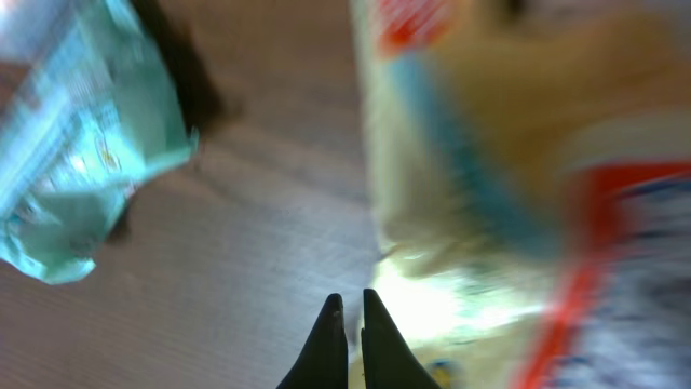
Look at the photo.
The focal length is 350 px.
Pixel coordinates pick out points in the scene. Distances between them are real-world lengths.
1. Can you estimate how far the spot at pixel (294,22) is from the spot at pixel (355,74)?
About 3.0 cm
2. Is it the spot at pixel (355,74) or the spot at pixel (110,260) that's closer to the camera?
The spot at pixel (355,74)
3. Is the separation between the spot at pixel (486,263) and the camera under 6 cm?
No
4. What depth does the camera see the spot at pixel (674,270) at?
About 11.5 cm
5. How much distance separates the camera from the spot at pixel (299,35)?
About 12.8 cm
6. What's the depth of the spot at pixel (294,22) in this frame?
About 12.8 cm
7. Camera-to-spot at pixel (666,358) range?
About 12.2 cm
